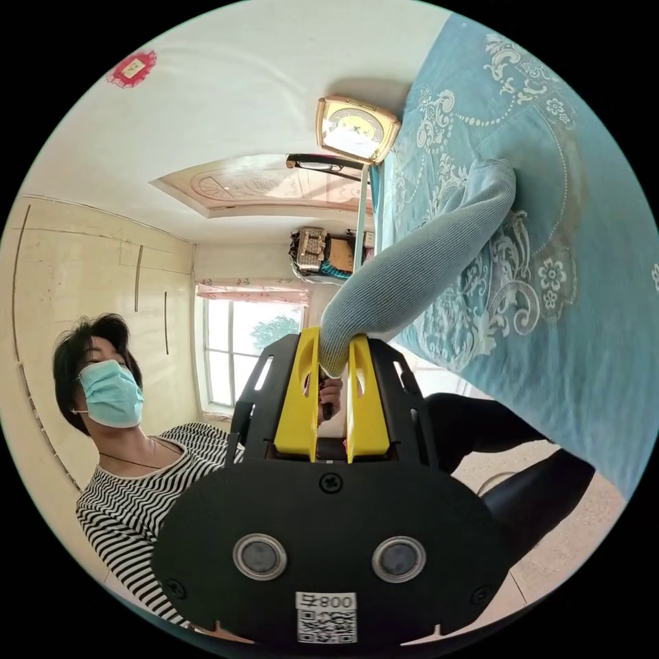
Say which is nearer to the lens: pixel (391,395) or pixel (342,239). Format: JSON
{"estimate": "pixel (391,395)"}
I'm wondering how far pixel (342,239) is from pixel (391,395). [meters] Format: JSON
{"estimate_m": 2.6}
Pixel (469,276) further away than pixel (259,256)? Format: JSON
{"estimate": false}
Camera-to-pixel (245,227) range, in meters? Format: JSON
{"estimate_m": 2.2}
